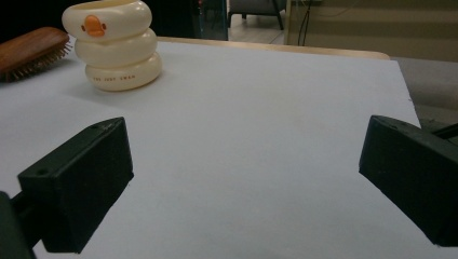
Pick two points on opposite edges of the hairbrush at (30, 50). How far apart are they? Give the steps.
Real size ≈ 5.9 cm
Opposite edges: (24, 35), (39, 70)
Size in pixels = √((39 − 24)² + (70 − 35)²) = 38 px
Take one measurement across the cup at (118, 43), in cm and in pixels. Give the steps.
Real size ≈ 9.9 cm
Opposite edges: (76, 52), (155, 36)
Size in pixels = √((155 − 76)² + (52 − 36)²) = 81 px
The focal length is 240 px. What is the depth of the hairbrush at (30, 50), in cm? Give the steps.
Depth = focal length × real size ÷ size in pixels = 240 × 5.9 ÷ 38 = 37.3 cm
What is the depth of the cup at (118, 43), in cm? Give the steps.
Depth = focal length × real size ÷ size in pixels = 240 × 9.9 ÷ 81 = 29.3 cm
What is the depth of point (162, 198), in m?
0.169
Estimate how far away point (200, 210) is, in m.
0.158
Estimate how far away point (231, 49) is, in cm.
43.3
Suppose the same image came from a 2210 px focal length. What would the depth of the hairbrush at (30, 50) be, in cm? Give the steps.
Depth = focal length × real size ÷ size in pixels = 2210 × 5.9 ÷ 38 = 343.1 cm
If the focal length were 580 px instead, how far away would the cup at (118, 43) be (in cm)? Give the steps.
Depth = focal length × real size ÷ size in pixels = 580 × 9.9 ÷ 81 = 70.9 cm
